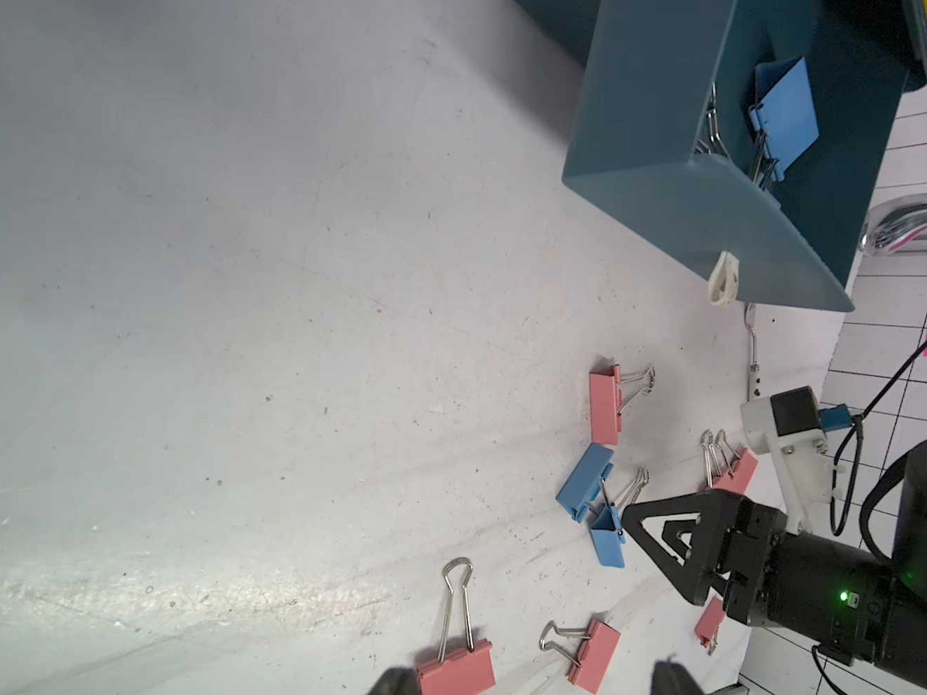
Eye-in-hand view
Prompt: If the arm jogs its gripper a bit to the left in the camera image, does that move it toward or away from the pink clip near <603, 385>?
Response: away from

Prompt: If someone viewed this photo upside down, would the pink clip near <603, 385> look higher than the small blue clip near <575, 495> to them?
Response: no

